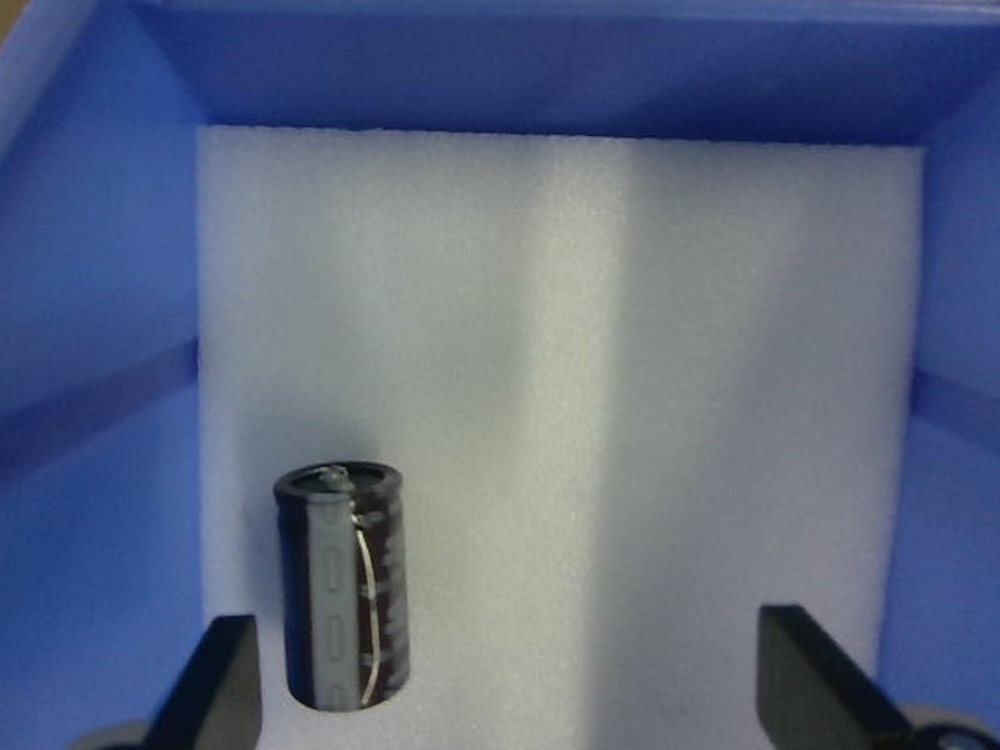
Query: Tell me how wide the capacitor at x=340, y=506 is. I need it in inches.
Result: 1.2 in
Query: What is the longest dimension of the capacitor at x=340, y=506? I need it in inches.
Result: 2.4 in
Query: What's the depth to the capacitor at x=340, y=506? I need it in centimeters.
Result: 19.9 cm
